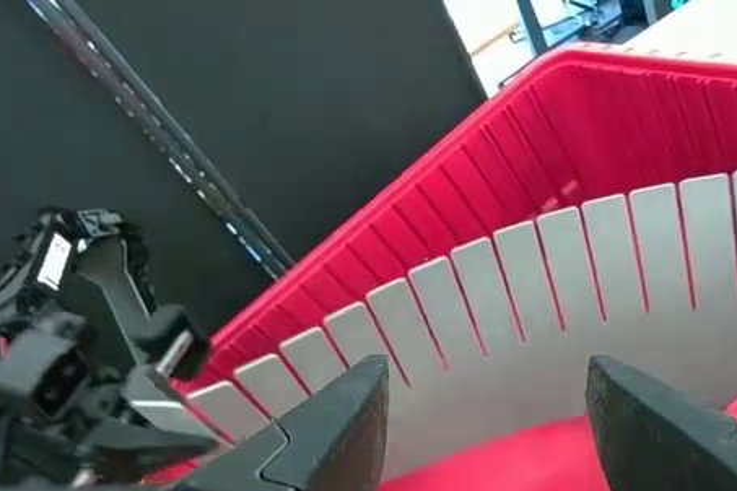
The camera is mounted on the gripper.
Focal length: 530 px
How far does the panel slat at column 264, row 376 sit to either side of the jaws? 0.141 meters left
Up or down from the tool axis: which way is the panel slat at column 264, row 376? down
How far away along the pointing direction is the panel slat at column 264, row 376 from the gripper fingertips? roughly 0.233 meters
